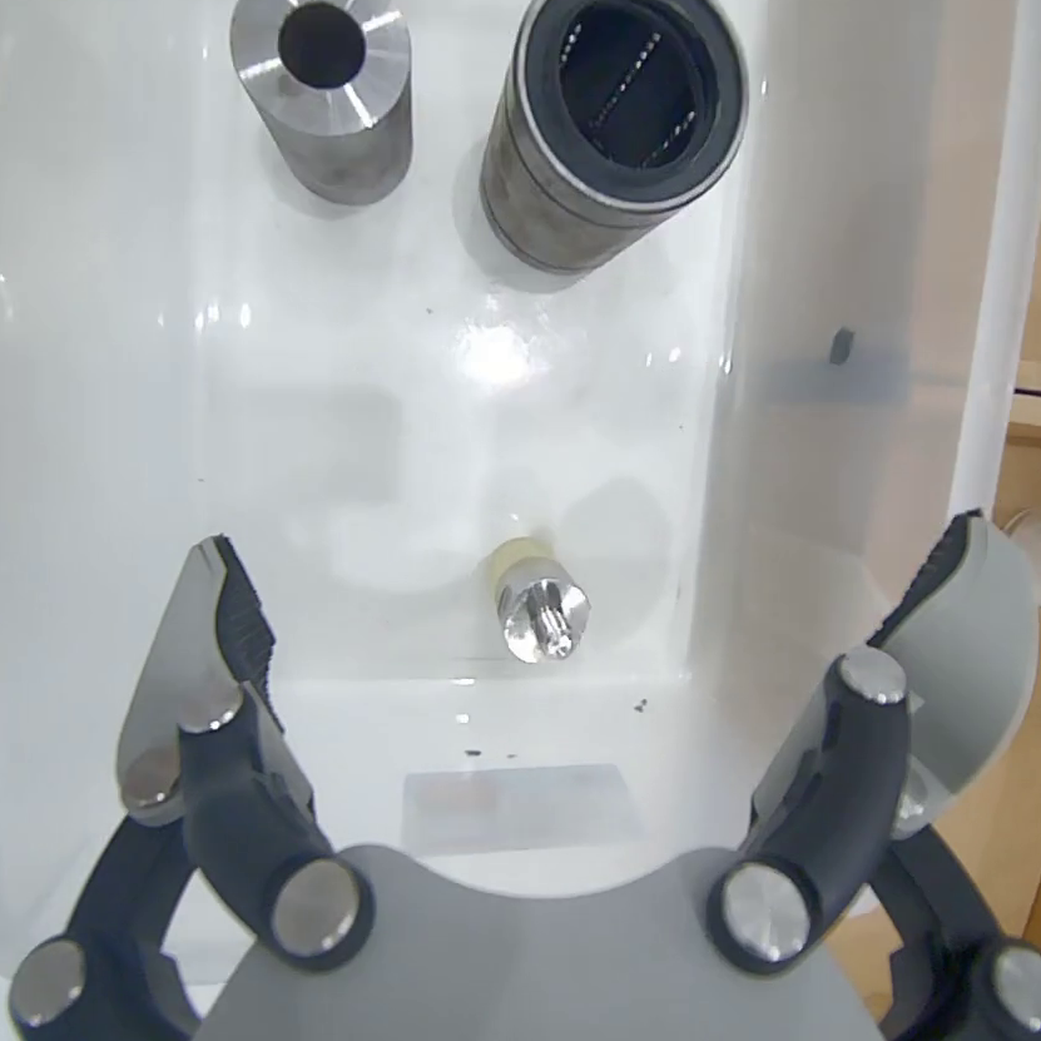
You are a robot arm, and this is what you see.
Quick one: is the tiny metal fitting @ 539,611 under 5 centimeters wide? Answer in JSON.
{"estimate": true}
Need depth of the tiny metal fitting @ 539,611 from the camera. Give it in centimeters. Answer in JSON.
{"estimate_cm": 16.5}
